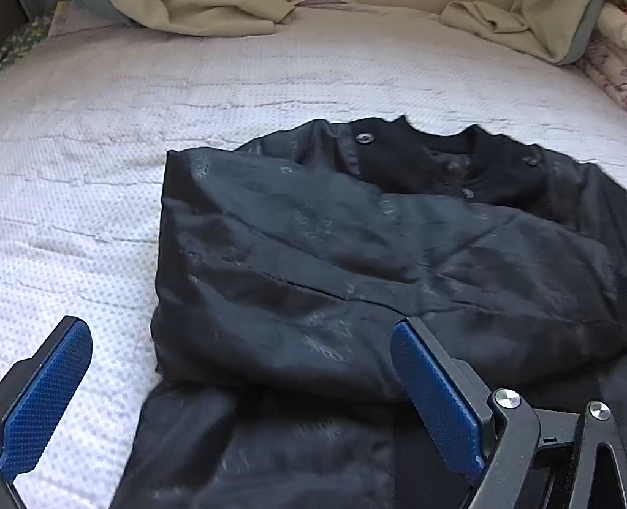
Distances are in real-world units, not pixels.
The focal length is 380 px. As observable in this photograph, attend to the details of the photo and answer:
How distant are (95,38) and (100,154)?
0.432m

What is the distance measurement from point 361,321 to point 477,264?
0.098 metres

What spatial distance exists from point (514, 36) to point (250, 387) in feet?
2.849

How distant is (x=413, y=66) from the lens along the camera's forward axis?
0.532 metres

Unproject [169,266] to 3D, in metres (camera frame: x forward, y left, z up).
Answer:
(0.222, 0.089, -0.008)

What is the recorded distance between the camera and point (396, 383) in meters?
0.200

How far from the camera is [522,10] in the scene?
0.672 m

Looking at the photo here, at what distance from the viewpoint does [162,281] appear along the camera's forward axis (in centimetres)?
22.1

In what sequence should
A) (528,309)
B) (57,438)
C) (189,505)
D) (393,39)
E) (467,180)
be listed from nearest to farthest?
(189,505) < (57,438) < (528,309) < (467,180) < (393,39)

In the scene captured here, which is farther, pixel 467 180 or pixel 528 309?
pixel 467 180

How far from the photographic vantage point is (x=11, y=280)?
258mm

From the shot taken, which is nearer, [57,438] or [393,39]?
[57,438]

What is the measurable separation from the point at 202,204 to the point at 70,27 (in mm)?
771

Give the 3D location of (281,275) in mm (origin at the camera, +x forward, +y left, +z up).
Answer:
(224, 19, -12)

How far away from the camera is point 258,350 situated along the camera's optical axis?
197mm

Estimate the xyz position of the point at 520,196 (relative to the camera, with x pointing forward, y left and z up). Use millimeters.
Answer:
(332, -208, 50)

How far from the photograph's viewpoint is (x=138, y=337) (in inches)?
9.70

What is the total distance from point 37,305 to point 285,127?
1.045ft

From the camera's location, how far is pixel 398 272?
251 mm

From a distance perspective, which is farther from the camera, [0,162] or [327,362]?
[0,162]

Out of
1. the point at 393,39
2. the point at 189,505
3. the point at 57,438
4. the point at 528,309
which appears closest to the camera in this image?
the point at 189,505

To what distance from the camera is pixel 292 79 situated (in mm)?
480
